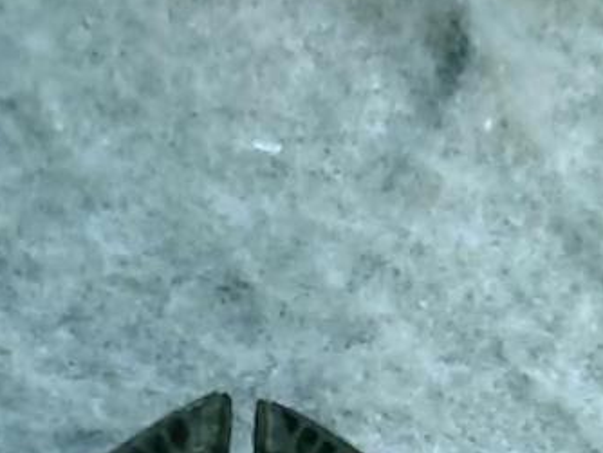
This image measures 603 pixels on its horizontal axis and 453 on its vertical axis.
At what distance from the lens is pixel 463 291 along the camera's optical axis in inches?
5.46

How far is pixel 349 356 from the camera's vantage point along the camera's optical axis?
13.4 centimetres

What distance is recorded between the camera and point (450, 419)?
135mm

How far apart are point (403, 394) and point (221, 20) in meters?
0.070

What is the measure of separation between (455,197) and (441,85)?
2.0cm

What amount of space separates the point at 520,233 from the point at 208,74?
0.060m

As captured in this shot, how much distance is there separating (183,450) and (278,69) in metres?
0.066

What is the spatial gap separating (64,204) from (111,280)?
0.014 meters

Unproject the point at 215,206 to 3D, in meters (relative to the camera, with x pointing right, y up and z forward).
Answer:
(-0.014, 0.003, 0.135)

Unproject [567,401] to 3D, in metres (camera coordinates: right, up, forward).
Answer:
(0.046, -0.030, 0.139)

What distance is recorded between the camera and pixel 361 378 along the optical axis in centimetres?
13.4

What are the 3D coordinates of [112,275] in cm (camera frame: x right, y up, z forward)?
(-3.0, -0.8, 13.1)

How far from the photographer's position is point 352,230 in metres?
0.138

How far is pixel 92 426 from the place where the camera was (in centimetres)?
12.7

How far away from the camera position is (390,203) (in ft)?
0.457

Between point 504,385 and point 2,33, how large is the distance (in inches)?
3.99

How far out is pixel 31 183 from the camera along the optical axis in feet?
0.430

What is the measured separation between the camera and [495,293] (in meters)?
0.140
